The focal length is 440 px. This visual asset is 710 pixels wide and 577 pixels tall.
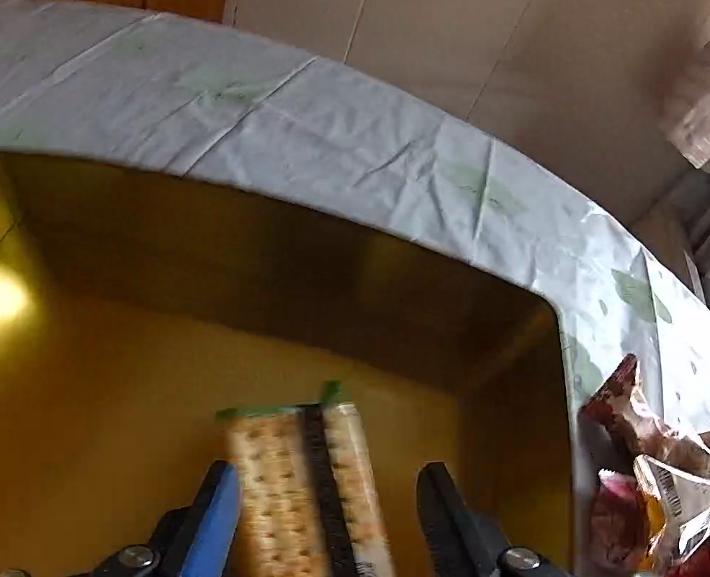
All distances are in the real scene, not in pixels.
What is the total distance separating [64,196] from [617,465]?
31.5 cm

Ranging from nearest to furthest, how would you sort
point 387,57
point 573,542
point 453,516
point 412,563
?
point 453,516 < point 573,542 < point 412,563 < point 387,57

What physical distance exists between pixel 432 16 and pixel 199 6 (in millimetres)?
647

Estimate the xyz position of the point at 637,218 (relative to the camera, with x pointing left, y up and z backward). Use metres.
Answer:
(-0.877, 0.248, -1.164)

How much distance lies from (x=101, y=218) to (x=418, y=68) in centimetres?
118.4

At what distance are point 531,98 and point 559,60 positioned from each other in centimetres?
14.6

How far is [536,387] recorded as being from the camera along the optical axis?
0.552 feet

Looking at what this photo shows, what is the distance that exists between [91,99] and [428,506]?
0.32 meters

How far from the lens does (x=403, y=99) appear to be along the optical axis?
0.34m

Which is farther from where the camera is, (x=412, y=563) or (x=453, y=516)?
(x=412, y=563)

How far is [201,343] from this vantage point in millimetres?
176

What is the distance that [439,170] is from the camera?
0.29 meters

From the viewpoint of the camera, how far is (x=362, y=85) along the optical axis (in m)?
0.34

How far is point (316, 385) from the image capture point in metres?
0.18

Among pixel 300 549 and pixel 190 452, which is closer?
pixel 300 549

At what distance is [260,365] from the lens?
0.18 metres

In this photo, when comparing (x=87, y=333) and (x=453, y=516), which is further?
(x=87, y=333)

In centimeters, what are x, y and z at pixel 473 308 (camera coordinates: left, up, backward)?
(-5.1, -0.8, -18.5)

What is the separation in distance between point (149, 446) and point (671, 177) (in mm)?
1385

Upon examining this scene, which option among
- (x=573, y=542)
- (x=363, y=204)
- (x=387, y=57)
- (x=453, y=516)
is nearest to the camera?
(x=453, y=516)

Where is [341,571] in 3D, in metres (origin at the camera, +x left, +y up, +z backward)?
(0.003, -0.091, -0.121)

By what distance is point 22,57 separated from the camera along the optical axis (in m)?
0.28

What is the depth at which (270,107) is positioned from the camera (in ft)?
0.94
